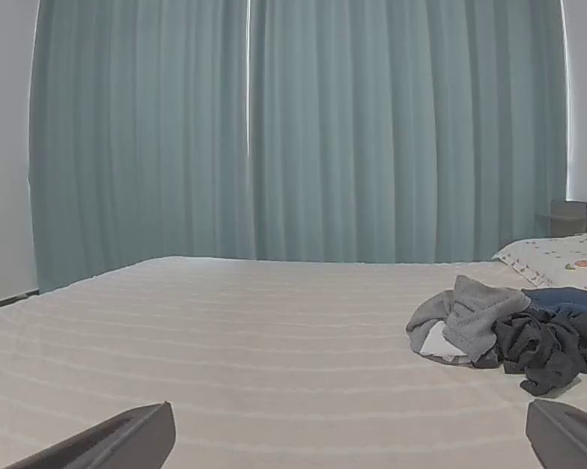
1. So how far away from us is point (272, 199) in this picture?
2.06 meters, roughly.
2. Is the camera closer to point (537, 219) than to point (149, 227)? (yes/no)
Yes
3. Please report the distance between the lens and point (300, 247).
That's 2.06 meters.
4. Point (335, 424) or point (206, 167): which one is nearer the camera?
It's point (335, 424).
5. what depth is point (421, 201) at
Roughly 1.88 meters from the viewpoint.
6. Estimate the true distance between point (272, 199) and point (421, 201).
roughly 0.78 meters
